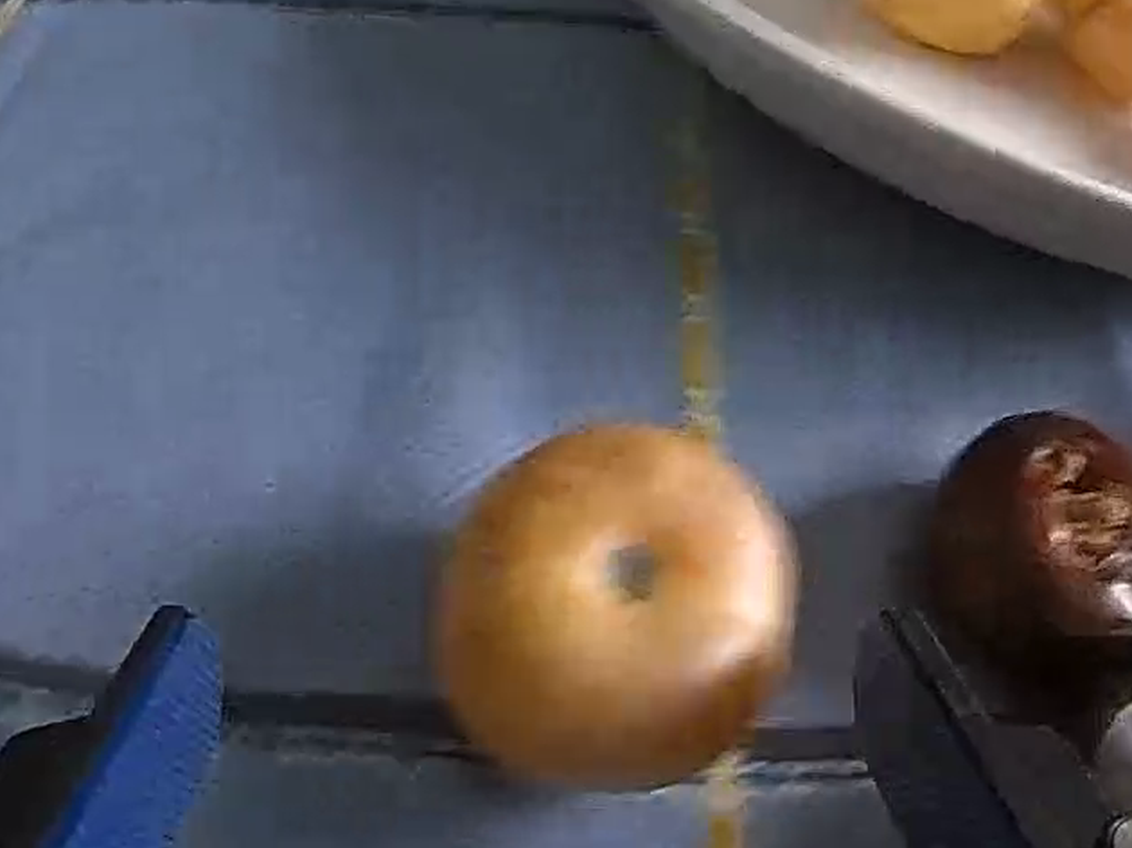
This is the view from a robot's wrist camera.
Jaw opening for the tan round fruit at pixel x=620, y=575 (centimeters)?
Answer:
about 4.0cm
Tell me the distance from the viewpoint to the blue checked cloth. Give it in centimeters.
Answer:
about 19.5cm
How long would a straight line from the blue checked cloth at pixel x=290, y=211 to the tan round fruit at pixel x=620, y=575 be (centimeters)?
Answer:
about 10.5cm
